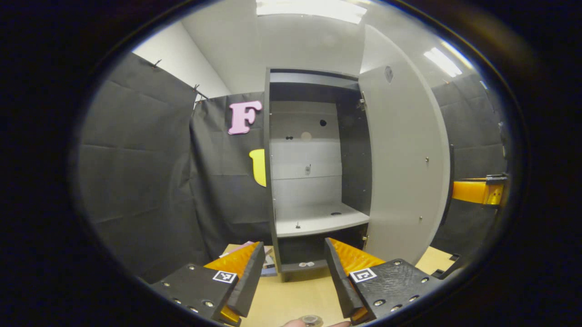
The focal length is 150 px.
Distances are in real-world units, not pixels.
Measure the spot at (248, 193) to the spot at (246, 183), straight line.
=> 1.9 in
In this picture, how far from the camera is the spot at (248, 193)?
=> 22.8 in
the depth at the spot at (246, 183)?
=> 22.8 in
